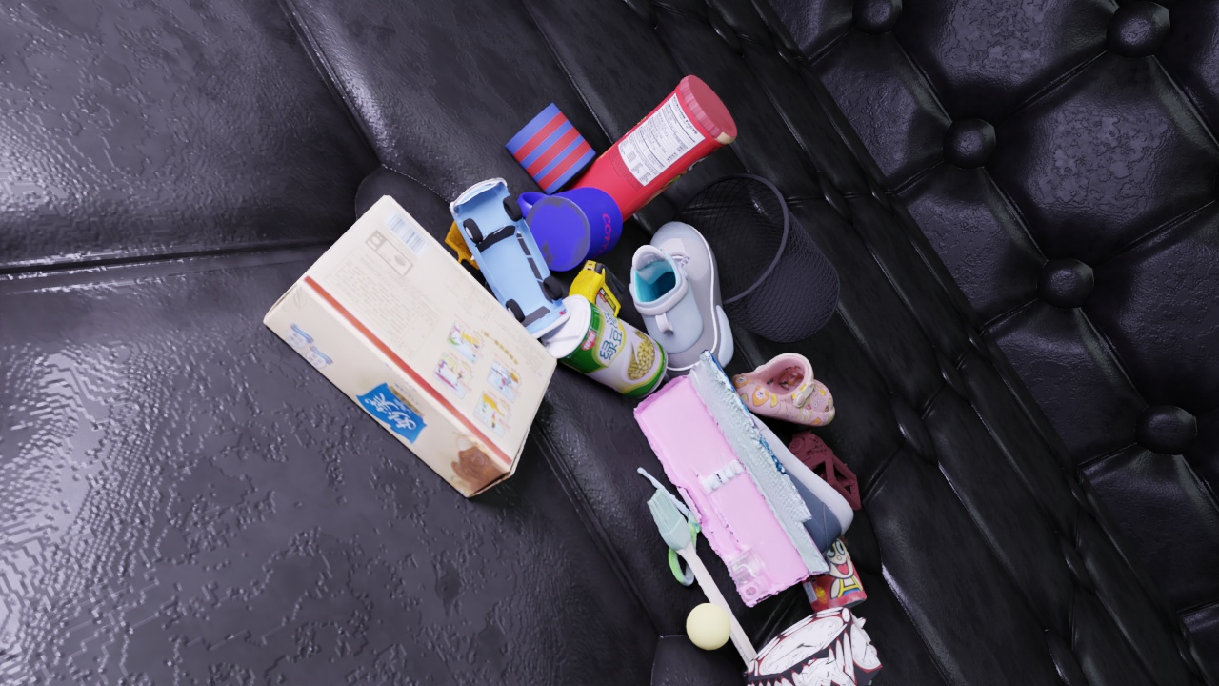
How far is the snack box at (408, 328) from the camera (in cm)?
69.5
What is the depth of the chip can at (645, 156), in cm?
100.7
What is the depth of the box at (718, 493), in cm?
84.3
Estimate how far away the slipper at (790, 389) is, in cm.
114.1
